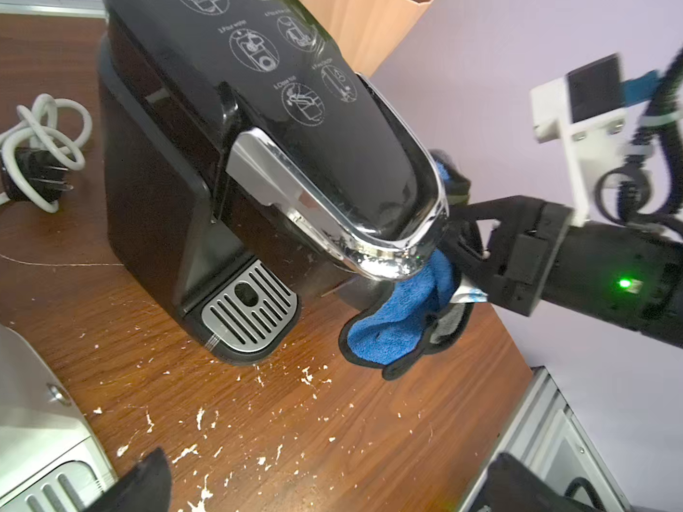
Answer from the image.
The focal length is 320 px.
camera range to the black coffee machine at column 263, row 112 - 14.4cm
the black coffee machine at column 263, row 112 in-plane fingertip correction - 2.7cm left, 8.1cm up
